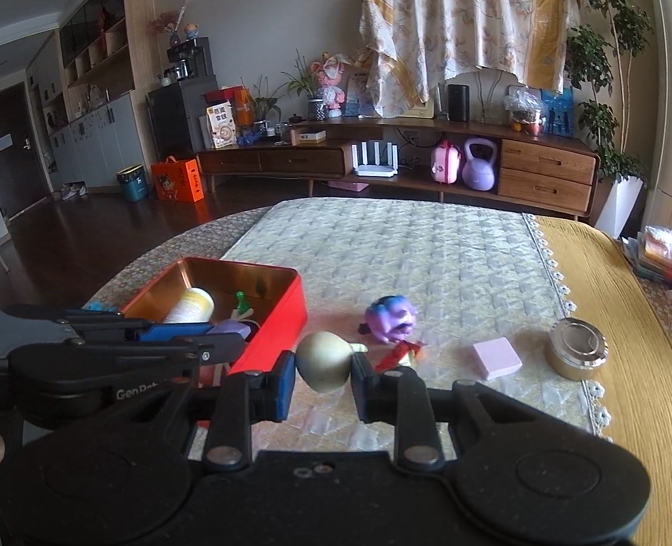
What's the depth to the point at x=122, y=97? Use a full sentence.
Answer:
Along the camera's viewing axis, the point at x=122, y=97 is 217.0 centimetres out.
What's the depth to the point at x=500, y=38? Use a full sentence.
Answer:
Along the camera's viewing axis, the point at x=500, y=38 is 120.1 centimetres out.
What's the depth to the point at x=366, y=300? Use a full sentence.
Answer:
Along the camera's viewing axis, the point at x=366, y=300 is 40.9 centimetres out.
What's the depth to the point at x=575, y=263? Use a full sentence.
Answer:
Along the camera's viewing axis, the point at x=575, y=263 is 43.6 centimetres out.
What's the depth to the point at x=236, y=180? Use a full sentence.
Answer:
Along the camera's viewing axis, the point at x=236, y=180 is 244.4 centimetres out.
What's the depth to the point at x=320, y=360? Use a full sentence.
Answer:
Along the camera's viewing axis, the point at x=320, y=360 is 13.1 centimetres out.
